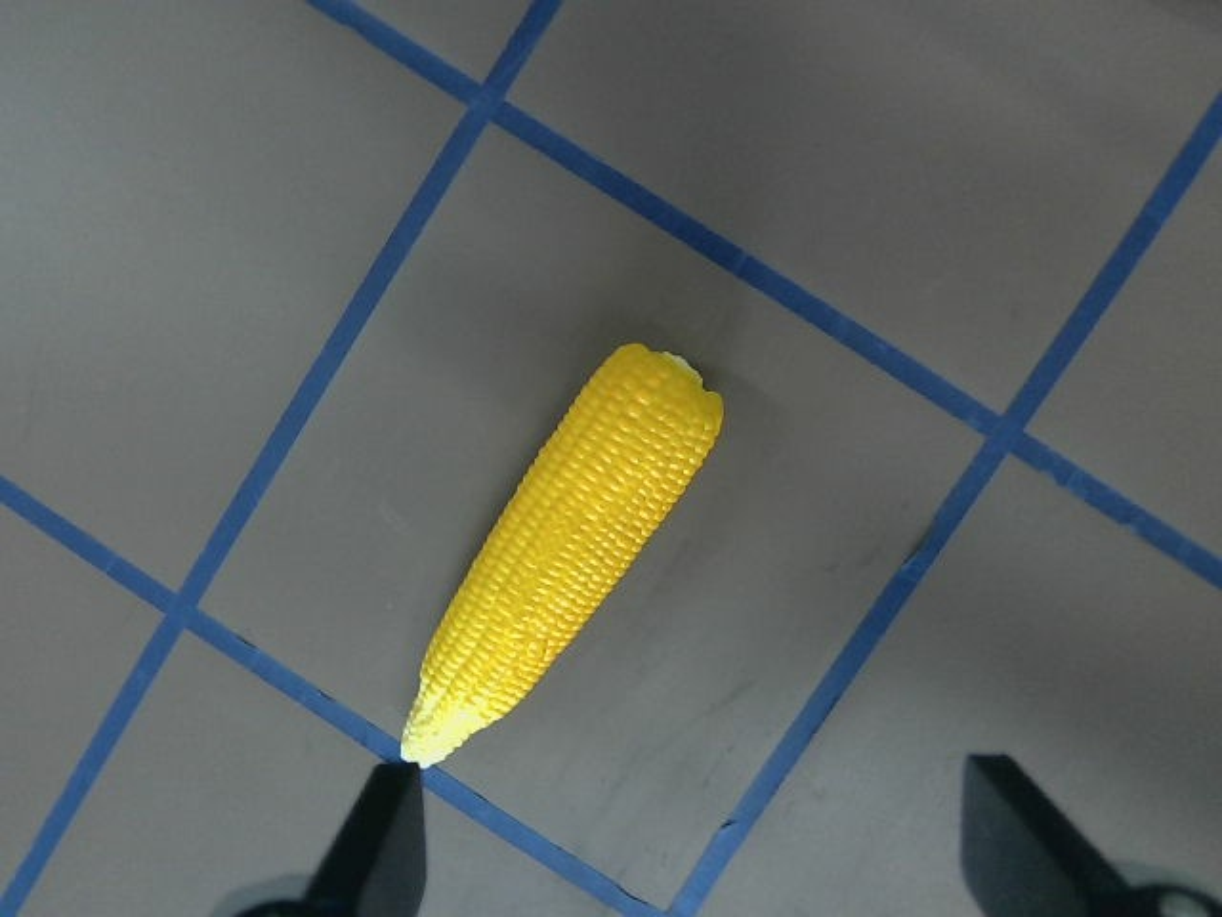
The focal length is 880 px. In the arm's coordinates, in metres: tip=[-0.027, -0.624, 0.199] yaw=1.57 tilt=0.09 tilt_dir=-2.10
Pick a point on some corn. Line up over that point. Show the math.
Corn: pixel (634, 438)
Going straight down, the gripper lands at: (686, 577)
Offset right in the image: about -0.017 m
Offset up in the image: about 0.057 m
Image right, in the arm's axes = (cos(yaw), sin(yaw)) = (cos(1.57), sin(1.57)) = (0.001, 1.000)
Image up, in the arm's axes = (-sin(yaw), cos(yaw)) = (-1.000, 0.001)
Move = offset right * image right + offset up * image up = -0.017 * (0.001, 1.000) + 0.057 * (-1.000, 0.001) = (-0.057, -0.017) m
New position = tip + move = (-0.027, -0.624) + (-0.057, -0.017) = (-0.084, -0.641) m
Length of the move = sqrt((-0.057)^2 + (-0.017)^2) = 0.059 m
Lined up already (within 0.02 m)? 0.059 >= 0.02, so no
